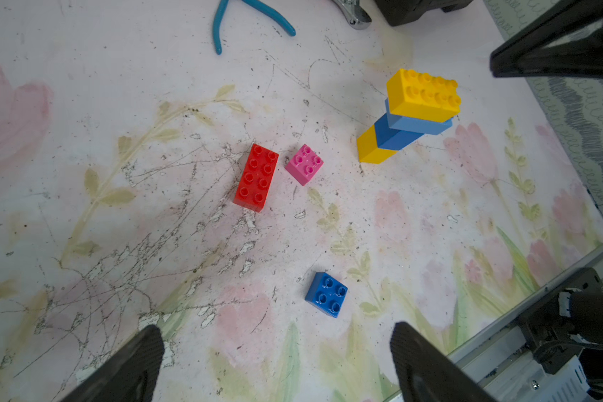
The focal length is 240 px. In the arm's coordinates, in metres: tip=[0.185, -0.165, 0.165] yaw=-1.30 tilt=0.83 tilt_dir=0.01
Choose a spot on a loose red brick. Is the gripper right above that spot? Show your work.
Loose red brick: at (257, 177)
Going straight down, the gripper lands at: (234, 307)
Offset right in the image ≈ 0.015 m
Offset up in the image ≈ 0.121 m
Image right, in the arm's axes = (cos(yaw), sin(yaw)) = (cos(-1.30), sin(-1.30)) = (0.267, -0.964)
Image up, in the arm's axes = (-sin(yaw), cos(yaw)) = (0.964, 0.267)
Move = offset right × image right + offset up × image up = 0.015 × (0.267, -0.964) + 0.121 × (0.964, 0.267) = (0.121, 0.018) m
Goal = tip + move = (0.185, -0.165) + (0.121, 0.018) = (0.306, -0.147) m
Length of the move = √(0.121² + 0.018²) = 0.122 m
Lined up (within 0.02 m)? 0.122 ≥ 0.02, so no
